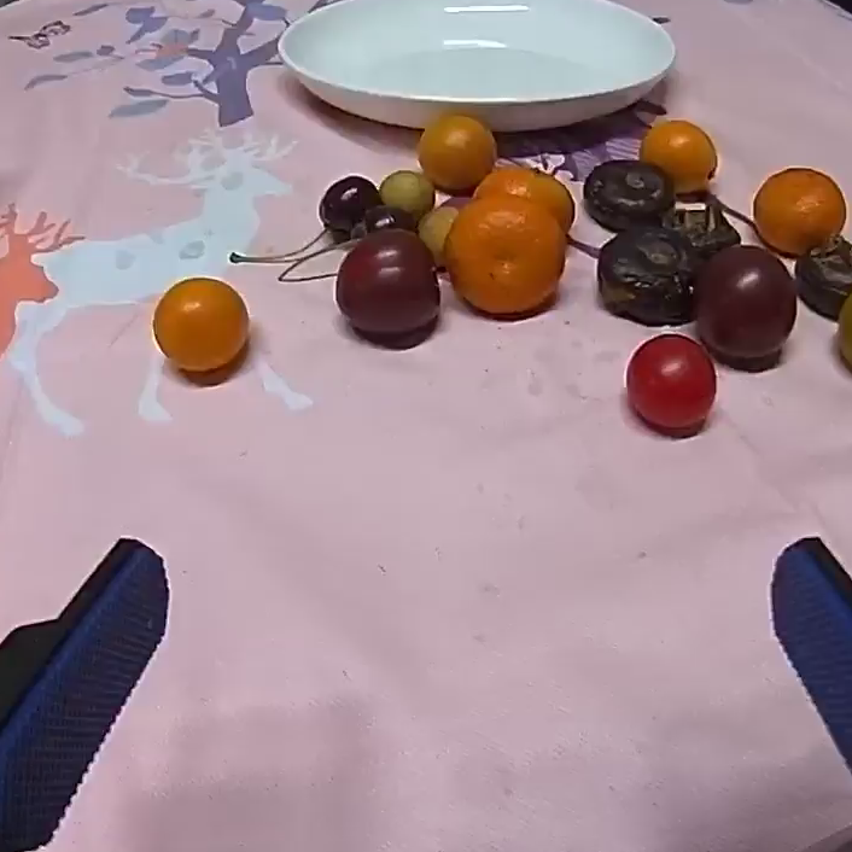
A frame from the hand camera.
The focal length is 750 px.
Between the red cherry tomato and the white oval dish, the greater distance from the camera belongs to the white oval dish.
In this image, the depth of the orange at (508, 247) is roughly 26.8 cm.
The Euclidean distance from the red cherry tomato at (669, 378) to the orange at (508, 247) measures 7.7 cm.
